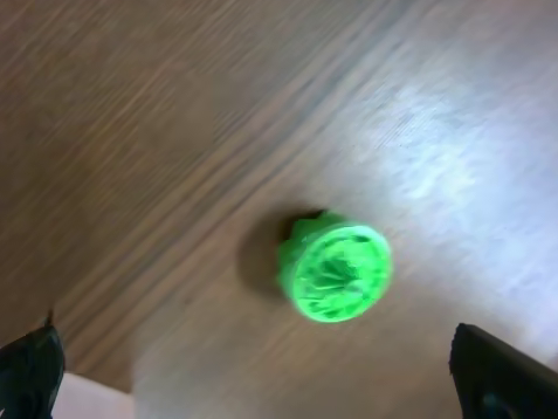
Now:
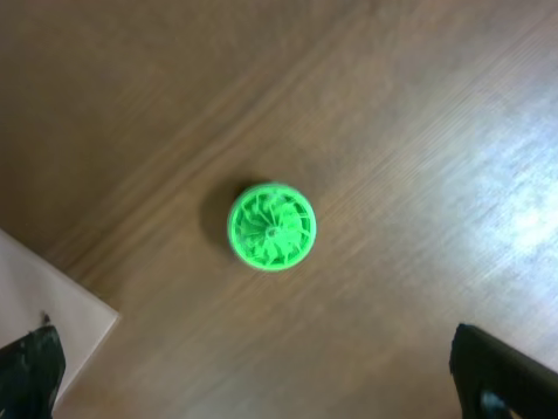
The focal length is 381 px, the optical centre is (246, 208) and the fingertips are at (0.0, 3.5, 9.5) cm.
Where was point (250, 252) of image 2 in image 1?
[318, 307]
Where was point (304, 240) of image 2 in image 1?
[377, 281]
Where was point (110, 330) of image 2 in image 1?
[121, 415]
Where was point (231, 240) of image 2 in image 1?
[289, 293]
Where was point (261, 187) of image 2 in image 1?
[332, 229]
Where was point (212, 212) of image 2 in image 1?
[253, 253]
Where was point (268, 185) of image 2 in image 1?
[339, 224]
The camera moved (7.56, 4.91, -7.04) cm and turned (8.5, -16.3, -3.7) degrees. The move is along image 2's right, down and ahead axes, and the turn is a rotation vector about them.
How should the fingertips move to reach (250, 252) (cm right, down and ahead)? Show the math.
In image 1: (318, 307)
Lens distortion: small
Without the rotation = (318, 307) rotated by (-8.5, 16.3, 3.7) degrees = (438, 394)
Shift in x = 438 - 250 = 188 px
Pixels from centre = 438 - 246 = 192 px
Depth = (focal length * move right - pixels from centre * move ahead) / shift = (381 * 7.56 - 192 * (-7.04)) / 188 = (2880.36 - (-1351.68)) / 188 = 4232.04 / 188 = 22.5 cm
Right of the camera = (x - centre x) * depth / focal length = (250 - 246) * 22.5 / 381 = 0.2 cm
Down from the camera = (y - centre y) * depth / focal length = (252 - 208) * 22.5 / 381 = 2.6 cm
Offset = (right, down, depth) - fingertips = (0.2, 2.6, 22.5) - (0.0, 3.5, 9.5) = (0.2, -0.9, 13.0) cm
Between the fingers? no
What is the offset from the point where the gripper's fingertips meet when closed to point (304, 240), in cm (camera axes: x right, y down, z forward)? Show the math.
In image 1: (377, 281)
Lens distortion: small
Without the rotation = (377, 281) rotated by (-8.5, 16.3, 3.7) degrees = (517, 374)
Shift in x = 517 - 304 = 213 px
Pixels from centre = 517 - 246 = 271 px
Depth = (focal length * move right - pixels from centre * move ahead) / shift = (381 * 7.56 - 271 * (-7.04)) / 213 = (2880.36 - (-1907.84)) / 213 = 4788.2 / 213 = 22.5 cm
Right of the camera = (x - centre x) * depth / focal length = (304 - 246) * 22.5 / 381 = 3.4 cm
Down from the camera = (y - centre y) * depth / focal length = (240 - 208) * 22.5 / 381 = 1.9 cm
Offset = (right, down, depth) - fingertips = (3.4, 1.9, 22.5) - (0.0, 3.5, 9.5) = (3.4, -1.6, 13.0) cm
Between the fingers? no
